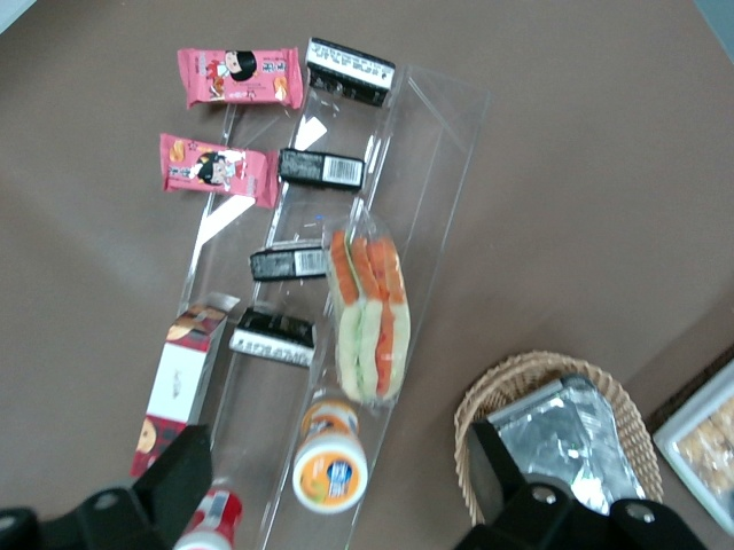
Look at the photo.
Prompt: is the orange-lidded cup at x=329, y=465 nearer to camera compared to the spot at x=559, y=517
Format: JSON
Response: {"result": false}

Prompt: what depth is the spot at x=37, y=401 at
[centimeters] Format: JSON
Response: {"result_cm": 52.4}

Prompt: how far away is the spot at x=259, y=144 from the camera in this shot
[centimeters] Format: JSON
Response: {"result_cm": 50.6}

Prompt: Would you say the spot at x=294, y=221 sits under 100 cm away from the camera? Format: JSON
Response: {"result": true}

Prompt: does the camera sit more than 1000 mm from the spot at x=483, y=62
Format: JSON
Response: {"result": false}

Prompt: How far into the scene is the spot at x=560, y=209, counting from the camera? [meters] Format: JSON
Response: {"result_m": 0.544}

